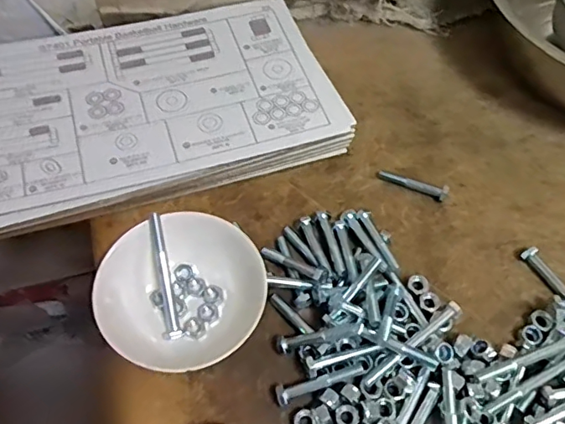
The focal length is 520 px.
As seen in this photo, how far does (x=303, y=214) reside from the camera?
519 mm

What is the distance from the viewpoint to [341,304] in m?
0.442

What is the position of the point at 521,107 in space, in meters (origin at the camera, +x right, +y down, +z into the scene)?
(0.278, -0.121, 0.610)

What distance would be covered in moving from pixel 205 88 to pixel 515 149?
0.344 meters

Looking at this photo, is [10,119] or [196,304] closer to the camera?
[196,304]

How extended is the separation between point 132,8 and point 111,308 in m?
0.378

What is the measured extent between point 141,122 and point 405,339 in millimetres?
330

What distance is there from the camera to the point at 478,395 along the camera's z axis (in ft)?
1.366

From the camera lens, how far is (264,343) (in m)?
0.449

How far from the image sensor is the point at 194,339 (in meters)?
0.438

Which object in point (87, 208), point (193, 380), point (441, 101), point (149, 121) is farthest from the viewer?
point (441, 101)

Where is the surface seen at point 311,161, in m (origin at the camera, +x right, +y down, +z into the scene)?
(0.031, -0.054, 0.554)

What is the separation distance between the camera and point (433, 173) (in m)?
0.558

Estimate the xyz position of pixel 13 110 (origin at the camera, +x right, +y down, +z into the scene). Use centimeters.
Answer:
(-26.7, -10.1, 52.1)

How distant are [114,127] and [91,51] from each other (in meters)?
0.111

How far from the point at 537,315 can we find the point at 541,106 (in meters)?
0.275

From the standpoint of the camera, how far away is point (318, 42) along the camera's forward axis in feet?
2.199

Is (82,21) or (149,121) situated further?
(82,21)

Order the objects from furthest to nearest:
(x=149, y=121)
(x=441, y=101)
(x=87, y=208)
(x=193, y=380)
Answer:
(x=441, y=101) → (x=149, y=121) → (x=87, y=208) → (x=193, y=380)

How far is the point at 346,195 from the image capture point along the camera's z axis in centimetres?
53.6

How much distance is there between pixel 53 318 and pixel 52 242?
20.5 cm

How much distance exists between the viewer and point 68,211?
1.564ft

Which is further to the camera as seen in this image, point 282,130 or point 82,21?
point 82,21
